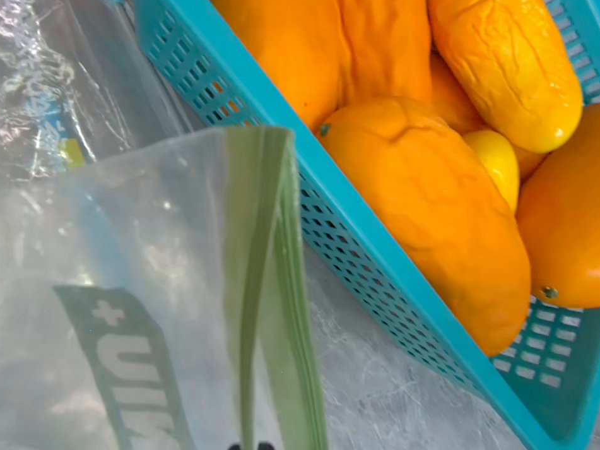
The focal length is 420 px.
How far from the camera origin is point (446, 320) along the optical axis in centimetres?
19.7

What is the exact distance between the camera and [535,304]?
318mm

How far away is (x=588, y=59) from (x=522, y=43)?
11.9 centimetres

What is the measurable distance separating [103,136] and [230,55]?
105 millimetres

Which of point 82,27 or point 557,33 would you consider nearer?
point 82,27

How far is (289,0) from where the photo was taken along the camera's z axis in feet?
0.68

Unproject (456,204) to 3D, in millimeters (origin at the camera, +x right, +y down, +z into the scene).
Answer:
(72, -9, 208)

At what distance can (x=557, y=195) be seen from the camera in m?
0.28

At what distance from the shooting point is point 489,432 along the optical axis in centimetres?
38.2

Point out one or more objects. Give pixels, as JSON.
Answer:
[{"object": "green zipper strip", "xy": [276, 260]}, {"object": "clear zip-top bag", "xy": [53, 313]}]

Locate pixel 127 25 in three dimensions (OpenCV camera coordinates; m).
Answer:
(-0.096, -0.102, 0.223)

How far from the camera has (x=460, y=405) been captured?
362mm

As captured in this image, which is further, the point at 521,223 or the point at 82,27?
the point at 521,223

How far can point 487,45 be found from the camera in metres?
0.25

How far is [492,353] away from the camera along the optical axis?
0.828ft

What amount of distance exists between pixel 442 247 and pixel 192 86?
0.14 metres

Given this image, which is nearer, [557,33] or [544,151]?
[557,33]

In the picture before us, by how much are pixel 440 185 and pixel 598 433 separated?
0.44m
